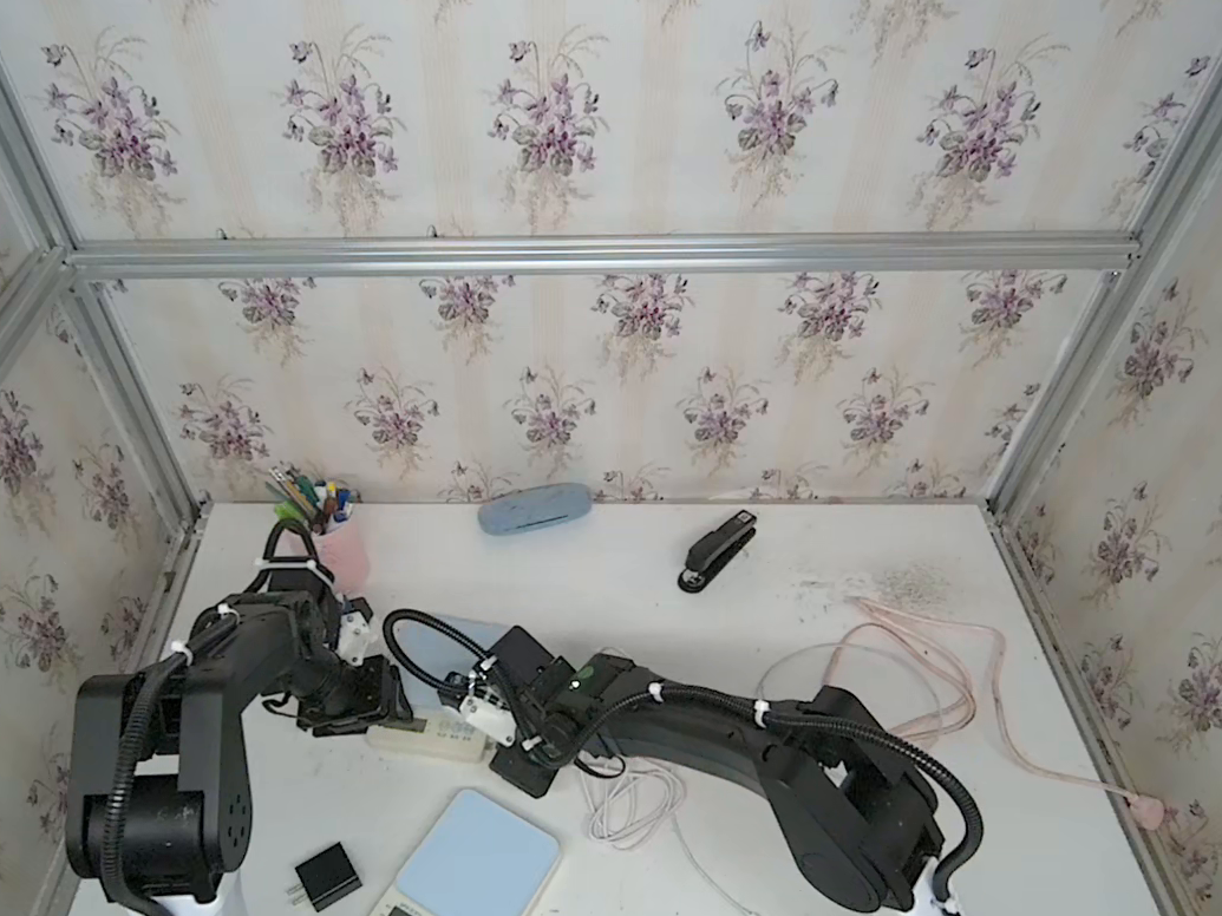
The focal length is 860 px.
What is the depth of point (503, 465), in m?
1.206
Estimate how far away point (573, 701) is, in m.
0.724
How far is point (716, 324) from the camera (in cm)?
106.9
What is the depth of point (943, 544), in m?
1.194
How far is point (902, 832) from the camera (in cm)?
57.1
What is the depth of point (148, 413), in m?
1.101
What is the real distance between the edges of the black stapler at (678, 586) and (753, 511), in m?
0.152
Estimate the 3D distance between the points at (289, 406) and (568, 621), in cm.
46.1
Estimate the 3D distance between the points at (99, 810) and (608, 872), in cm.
51.5
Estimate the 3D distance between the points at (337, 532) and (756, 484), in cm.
59.3
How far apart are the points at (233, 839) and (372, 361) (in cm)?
70.6
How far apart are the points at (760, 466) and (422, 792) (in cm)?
64.9
